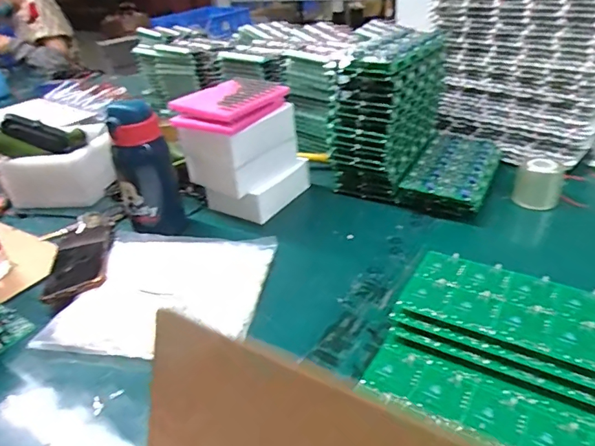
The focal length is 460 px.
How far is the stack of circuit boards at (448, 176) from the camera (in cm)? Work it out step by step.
Edges: (401, 180), (481, 206)
Physical size ≈ 14.0 cm
Size in the image = sqrt((481 - 401)^2 + (206 - 180)^2) = 84 px
Distance = focal length * physical size / size in the image = 460 * 14.0 / 84 = 76.7 cm
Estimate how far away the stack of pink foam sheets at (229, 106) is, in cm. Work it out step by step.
Edges: (174, 126), (288, 86)
Physical size ≈ 18.0 cm
Size in the image = sqrt((288 - 174)^2 + (126 - 86)^2) = 121 px
Distance = focal length * physical size / size in the image = 460 * 18.0 / 121 = 68.4 cm
